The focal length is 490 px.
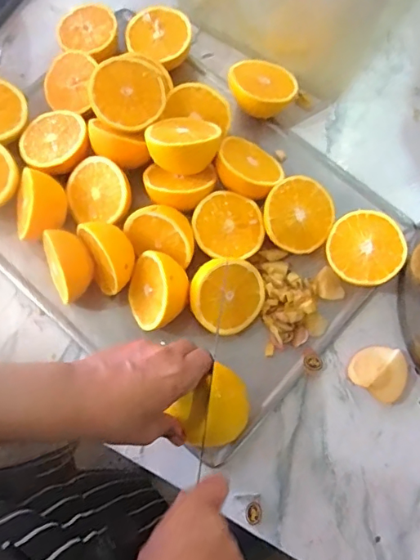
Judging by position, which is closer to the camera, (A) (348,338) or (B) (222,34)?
(A) (348,338)

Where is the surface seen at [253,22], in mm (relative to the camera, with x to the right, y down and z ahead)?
(55, -320, 621)

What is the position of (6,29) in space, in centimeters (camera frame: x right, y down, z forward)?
(-25.7, -31.7, 64.4)

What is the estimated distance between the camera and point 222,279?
46.1 centimetres

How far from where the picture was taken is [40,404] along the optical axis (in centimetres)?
33.8

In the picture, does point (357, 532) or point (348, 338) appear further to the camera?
point (348, 338)

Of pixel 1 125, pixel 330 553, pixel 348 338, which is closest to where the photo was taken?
pixel 330 553

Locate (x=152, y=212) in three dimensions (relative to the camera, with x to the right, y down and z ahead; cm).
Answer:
(-5.5, -6.5, 47.7)

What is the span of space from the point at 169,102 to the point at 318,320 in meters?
0.28

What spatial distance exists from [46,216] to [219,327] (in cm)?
21.9

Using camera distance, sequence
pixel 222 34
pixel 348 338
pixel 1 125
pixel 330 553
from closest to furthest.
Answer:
pixel 330 553, pixel 348 338, pixel 1 125, pixel 222 34

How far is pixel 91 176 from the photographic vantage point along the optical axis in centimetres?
52.2

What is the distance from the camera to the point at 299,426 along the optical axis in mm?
478

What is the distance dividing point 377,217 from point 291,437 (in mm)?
234

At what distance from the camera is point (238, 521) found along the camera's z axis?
0.45m

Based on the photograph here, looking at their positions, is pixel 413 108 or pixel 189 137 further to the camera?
pixel 413 108

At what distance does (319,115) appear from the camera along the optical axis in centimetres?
57.9

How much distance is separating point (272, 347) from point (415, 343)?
0.14 metres

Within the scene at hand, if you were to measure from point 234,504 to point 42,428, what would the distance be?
21.1cm

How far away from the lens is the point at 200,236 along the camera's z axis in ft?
1.64

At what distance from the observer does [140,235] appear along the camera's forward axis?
488 mm

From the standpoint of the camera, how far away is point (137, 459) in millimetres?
478

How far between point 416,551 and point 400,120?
465 millimetres
